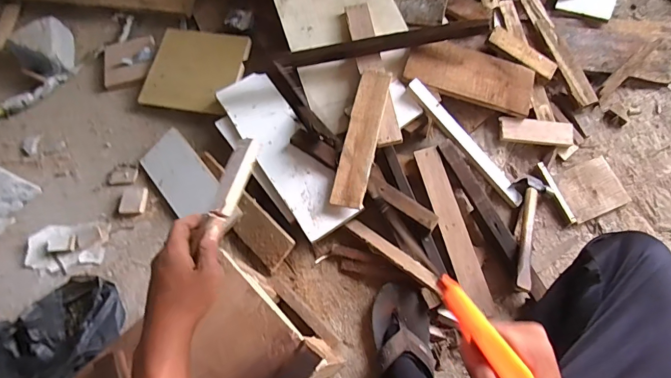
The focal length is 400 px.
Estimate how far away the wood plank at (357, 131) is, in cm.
79.2
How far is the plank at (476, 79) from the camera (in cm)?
88.5
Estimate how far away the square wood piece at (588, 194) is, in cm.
86.7
